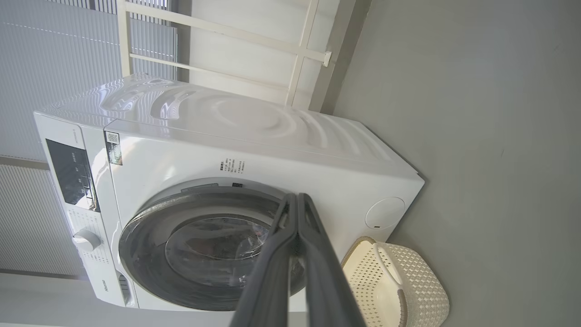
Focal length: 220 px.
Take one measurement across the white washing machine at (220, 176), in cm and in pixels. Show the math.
Real span ≈ 83.0 cm
Edges: (73, 235), (358, 122)
Apparent span = √((358 - 73)² + (235 - 122)²) = 307 px
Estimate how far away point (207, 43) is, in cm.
105.5
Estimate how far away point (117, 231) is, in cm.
48.0
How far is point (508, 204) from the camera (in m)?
0.356
